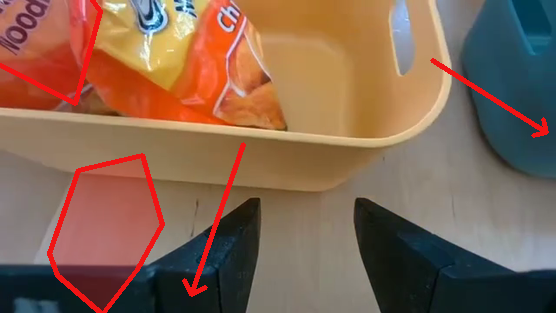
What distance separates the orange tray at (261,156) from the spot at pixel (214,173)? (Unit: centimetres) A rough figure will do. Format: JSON {"answer_cm": 4}
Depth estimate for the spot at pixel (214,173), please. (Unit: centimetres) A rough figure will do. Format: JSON {"answer_cm": 12}
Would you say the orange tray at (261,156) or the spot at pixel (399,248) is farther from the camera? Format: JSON {"answer": "orange tray at (261,156)"}
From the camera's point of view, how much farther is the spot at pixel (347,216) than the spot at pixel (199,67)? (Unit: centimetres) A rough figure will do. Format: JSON {"answer_cm": 5}
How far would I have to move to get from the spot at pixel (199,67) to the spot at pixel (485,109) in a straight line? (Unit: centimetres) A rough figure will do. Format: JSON {"answer_cm": 17}
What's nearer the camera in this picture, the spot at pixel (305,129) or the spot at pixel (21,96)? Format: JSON {"answer": "spot at pixel (21,96)"}
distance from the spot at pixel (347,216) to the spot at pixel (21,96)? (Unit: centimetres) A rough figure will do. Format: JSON {"answer_cm": 15}
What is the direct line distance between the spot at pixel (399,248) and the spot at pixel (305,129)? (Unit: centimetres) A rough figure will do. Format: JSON {"answer_cm": 11}
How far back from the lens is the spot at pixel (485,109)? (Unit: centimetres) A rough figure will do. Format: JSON {"answer_cm": 17}
